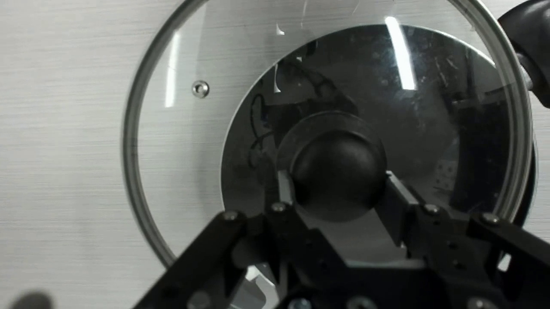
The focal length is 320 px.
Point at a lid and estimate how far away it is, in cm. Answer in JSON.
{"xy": [251, 62], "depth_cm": 35.2}
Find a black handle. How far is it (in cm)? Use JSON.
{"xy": [526, 20], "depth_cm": 22.7}
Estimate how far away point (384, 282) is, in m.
0.091
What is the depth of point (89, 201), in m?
0.408
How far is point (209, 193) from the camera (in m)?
0.387
